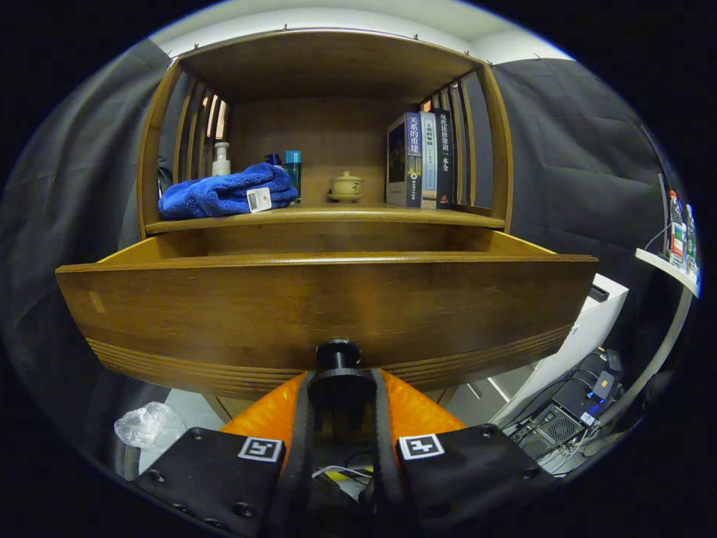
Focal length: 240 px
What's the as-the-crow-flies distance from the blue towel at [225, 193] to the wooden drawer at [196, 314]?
My estimate is 9 inches.
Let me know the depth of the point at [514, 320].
Roughly 6 inches.
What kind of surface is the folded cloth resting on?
It is resting on a brown wooden shelf.
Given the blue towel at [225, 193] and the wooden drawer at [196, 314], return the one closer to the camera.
The wooden drawer is in front.
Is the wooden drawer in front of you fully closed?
No, the wooden drawer is pulled open.
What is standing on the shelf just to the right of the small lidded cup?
A row of upright books is standing just to the right of the lidded cup.
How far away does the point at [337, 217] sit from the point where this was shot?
The depth is 12 inches.
